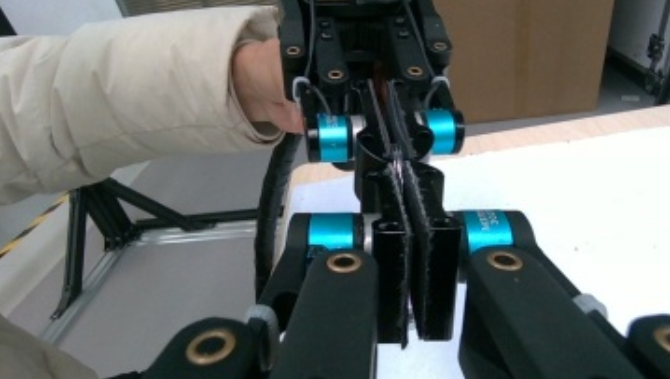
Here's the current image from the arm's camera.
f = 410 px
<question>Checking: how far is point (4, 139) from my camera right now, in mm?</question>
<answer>309 mm</answer>
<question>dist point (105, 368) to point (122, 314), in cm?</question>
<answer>19.9 cm</answer>
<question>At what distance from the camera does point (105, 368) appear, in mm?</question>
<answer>1217 mm</answer>
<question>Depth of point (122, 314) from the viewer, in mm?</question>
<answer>1380 mm</answer>
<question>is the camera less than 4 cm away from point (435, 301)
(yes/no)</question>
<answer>no</answer>
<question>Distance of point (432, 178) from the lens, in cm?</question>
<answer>10.1 cm</answer>
